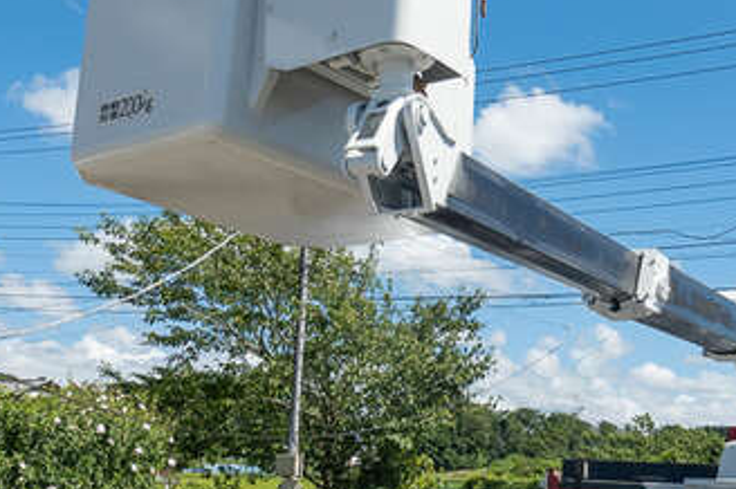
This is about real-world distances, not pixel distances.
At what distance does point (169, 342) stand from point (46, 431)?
12128mm

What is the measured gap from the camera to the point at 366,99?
2702mm

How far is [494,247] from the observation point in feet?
11.5

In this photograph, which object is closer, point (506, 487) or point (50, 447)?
point (50, 447)

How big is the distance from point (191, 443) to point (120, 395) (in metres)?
9.79

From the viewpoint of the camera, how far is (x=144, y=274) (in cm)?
2431

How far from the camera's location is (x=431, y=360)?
22.2 metres

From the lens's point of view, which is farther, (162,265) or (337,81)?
(162,265)

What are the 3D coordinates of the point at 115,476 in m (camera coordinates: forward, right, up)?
(12.02, -2.72, -2.54)

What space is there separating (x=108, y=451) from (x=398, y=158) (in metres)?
10.0

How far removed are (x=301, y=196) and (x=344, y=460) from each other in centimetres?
1955

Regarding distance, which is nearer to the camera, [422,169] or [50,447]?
[422,169]

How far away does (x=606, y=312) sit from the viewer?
4507mm

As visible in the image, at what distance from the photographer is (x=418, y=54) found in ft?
8.28

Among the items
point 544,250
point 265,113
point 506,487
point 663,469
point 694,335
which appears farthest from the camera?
point 506,487

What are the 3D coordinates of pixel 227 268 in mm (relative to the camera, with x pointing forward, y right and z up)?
(22914, -2880, -507)

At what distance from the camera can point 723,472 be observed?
7.79 metres

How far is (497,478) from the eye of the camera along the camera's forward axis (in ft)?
107

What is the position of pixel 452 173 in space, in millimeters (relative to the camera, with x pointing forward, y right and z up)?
(3039, 242, 200)

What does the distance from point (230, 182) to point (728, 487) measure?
15.7ft

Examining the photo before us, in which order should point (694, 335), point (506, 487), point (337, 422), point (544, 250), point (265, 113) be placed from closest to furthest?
point (265, 113)
point (544, 250)
point (694, 335)
point (337, 422)
point (506, 487)

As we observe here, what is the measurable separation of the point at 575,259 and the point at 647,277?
2.14ft

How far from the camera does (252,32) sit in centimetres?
254
